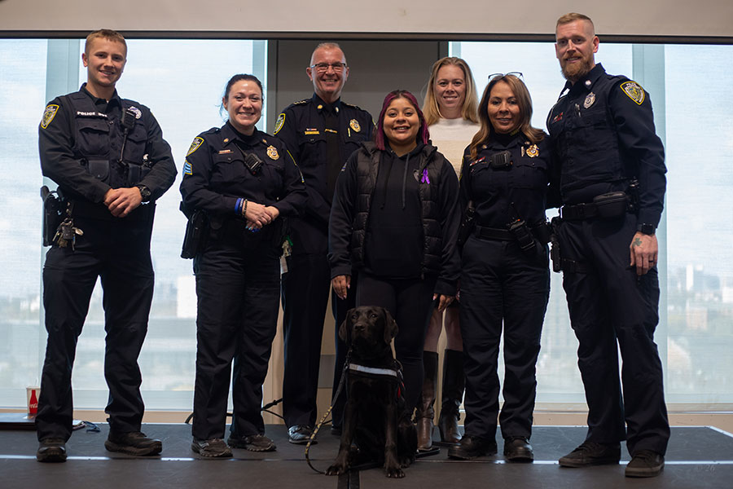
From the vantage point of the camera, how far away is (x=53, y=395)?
287 centimetres

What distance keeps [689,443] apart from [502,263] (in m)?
1.40

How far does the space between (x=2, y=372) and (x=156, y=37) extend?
90.0 inches

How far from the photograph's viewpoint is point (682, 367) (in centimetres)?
421

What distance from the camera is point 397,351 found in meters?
2.96

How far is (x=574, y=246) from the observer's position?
2885mm

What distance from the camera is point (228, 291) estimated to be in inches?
118

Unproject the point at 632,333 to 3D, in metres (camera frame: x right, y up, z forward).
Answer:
(1.09, -0.37, 2.72)

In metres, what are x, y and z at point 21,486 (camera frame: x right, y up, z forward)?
(-1.25, -0.88, 2.41)

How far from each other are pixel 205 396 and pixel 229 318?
14.2 inches

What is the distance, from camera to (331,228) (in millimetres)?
3037

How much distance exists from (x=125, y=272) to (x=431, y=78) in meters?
1.84

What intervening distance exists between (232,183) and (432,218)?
0.94m

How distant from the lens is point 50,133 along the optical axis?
2.90 meters

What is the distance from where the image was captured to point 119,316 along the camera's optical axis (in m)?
3.04

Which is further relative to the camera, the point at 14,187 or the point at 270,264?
the point at 14,187

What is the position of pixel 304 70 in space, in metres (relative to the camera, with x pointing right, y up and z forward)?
(-0.39, 1.08, 4.12)

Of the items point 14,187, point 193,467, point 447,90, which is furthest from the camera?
point 14,187

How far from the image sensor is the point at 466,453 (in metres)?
2.91

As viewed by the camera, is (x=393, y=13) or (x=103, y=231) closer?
(x=103, y=231)

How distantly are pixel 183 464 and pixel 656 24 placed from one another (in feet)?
11.6

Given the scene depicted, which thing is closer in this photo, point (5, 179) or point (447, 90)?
point (447, 90)

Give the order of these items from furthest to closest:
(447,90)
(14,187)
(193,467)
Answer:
1. (14,187)
2. (447,90)
3. (193,467)
